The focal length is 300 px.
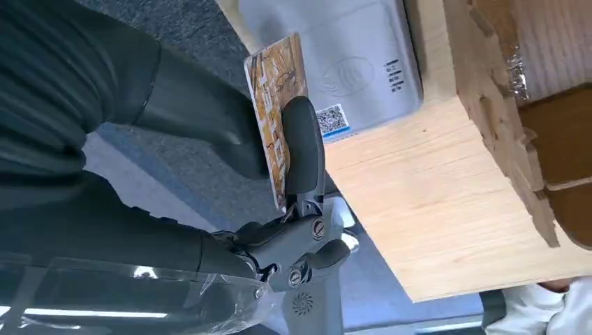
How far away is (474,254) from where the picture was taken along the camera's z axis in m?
0.42

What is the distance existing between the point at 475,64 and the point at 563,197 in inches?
3.09

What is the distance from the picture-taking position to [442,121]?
252mm

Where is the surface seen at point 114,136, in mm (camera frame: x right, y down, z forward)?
(-753, -138, 1239)

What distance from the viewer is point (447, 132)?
0.26 metres

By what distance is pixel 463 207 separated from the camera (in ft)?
1.12

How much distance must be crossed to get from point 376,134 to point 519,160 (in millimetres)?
130

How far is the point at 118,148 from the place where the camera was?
128.9 cm

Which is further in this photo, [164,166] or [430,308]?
[430,308]

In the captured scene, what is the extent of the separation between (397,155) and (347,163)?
0.05 meters

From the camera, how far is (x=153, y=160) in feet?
4.41

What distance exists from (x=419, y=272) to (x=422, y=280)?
3.2 centimetres

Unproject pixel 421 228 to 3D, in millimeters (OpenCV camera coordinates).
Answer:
(155, 73, 374)

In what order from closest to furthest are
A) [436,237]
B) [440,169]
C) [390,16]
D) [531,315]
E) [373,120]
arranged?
[390,16] → [373,120] → [440,169] → [436,237] → [531,315]

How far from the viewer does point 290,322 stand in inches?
47.17

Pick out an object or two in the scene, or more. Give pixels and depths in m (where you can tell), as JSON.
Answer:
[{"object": "orange patterned card", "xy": [274, 115]}, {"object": "pale grey reader", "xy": [349, 59], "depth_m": 0.183}]

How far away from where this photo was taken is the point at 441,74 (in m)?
0.22

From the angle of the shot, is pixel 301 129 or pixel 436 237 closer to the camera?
pixel 301 129
